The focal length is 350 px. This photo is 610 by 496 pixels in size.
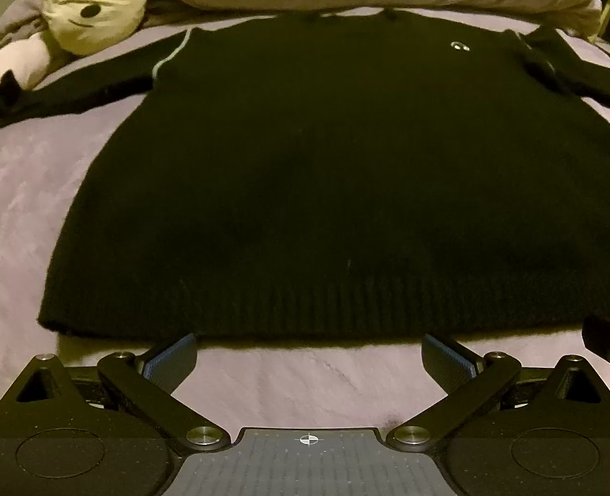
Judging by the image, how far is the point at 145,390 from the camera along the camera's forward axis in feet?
0.25

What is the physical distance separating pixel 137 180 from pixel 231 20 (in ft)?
1.81

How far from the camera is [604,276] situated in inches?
7.76

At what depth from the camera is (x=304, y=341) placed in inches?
8.14

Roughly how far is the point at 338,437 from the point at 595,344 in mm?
145

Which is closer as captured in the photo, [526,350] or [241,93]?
[526,350]

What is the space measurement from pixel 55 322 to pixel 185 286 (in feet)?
0.32

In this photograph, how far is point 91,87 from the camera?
423 mm

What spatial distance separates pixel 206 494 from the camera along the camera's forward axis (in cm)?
4.6

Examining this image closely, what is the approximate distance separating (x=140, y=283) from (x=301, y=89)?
25.6 centimetres

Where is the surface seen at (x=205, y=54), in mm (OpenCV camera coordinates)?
(-144, -280, 438)

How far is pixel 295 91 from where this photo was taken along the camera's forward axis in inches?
13.61

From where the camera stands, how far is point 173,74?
1.289 ft

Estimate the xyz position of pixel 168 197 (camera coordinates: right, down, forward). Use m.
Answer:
(-0.105, -0.038, 0.254)

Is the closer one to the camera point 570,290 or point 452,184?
point 570,290

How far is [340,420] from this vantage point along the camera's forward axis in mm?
177

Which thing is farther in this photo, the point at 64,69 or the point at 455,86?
the point at 64,69

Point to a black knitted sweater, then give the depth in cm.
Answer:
(330, 172), 26.3 cm
